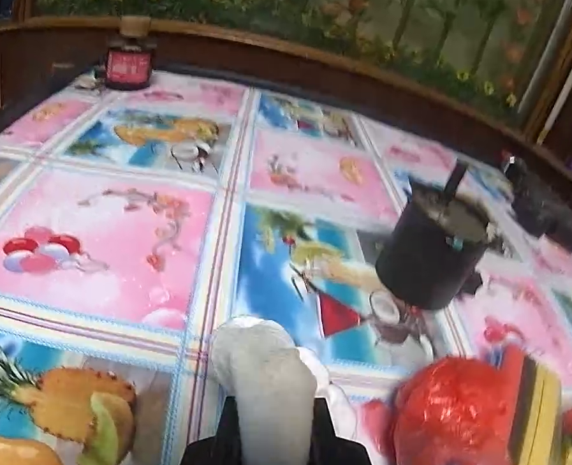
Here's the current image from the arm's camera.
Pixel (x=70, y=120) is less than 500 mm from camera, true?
Yes.

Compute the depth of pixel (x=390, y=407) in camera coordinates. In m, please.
~0.168 m.

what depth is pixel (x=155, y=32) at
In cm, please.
~101.3 cm.

